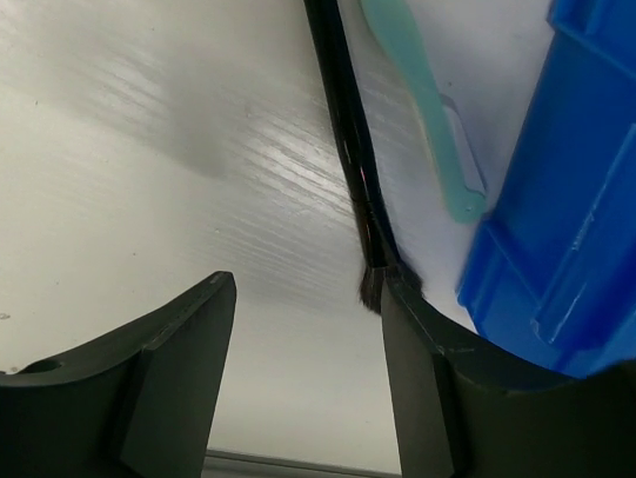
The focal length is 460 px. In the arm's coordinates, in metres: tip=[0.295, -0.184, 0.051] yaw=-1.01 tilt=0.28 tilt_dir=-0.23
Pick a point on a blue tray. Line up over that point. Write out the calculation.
Blue tray: pixel (580, 281)
Spot straight below the gripper: (288, 212)
Gap right in the image ≈ 0.074 m
Gap up in the image ≈ 0.016 m (measured in the arm's xy plane; from this camera angle, the point appears below the landing spot)
Image right, in the arm's axes = (cos(yaw), sin(yaw)) = (cos(-1.01), sin(-1.01)) = (0.532, -0.847)
Image up, in the arm's axes = (-sin(yaw), cos(yaw)) = (0.847, 0.532)
Move = gap right × image right + gap up × image up = 0.074 × (0.532, -0.847) + 0.016 × (0.847, 0.532) = (0.053, -0.054) m
New position = tip + move = (0.295, -0.184) + (0.053, -0.054) = (0.348, -0.238) m
Distance to move = √(0.053² + (-0.054)²) = 0.076 m
Lined up before moving (within 0.02 m)? 0.076 ≥ 0.02, so no
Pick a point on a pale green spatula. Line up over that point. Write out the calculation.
Pale green spatula: pixel (392, 22)
Spot straight below the gripper: (288, 212)
Gap right in the image ≈ 0.035 m
Gap up in the image ≈ 0.069 m
Image right, in the arm's axes = (cos(yaw), sin(yaw)) = (cos(-1.01), sin(-1.01)) = (0.532, -0.847)
Image up, in the arm's axes = (-sin(yaw), cos(yaw)) = (0.847, 0.532)
Move = gap right × image right + gap up × image up = 0.035 × (0.532, -0.847) + 0.069 × (0.847, 0.532) = (0.077, 0.007) m
New position = tip + move = (0.295, -0.184) + (0.077, 0.007) = (0.372, -0.177) m
Distance to move = √(0.077² + 0.007²) = 0.077 m
Lined up before moving (within 0.02 m)? 0.077 ≥ 0.02, so no
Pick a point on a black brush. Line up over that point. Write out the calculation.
Black brush: pixel (385, 263)
Spot straight below the gripper: (288, 212)
Gap right in the image ≈ 0.040 m
Gap up in the image ≈ -0.028 m
Image right, in the arm's axes = (cos(yaw), sin(yaw)) = (cos(-1.01), sin(-1.01)) = (0.532, -0.847)
Image up, in the arm's axes = (-sin(yaw), cos(yaw)) = (0.847, 0.532)
Move = gap right × image right + gap up × image up = 0.040 × (0.532, -0.847) + (-0.028) × (0.847, 0.532) = (-0.002, -0.049) m
New position = tip + move = (0.295, -0.184) + (-0.002, -0.049) = (0.293, -0.233) m
Distance to move = √((-0.002)² + (-0.049)²) = 0.049 m
Lined up before moving (within 0.02 m)? 0.049 ≥ 0.02, so no
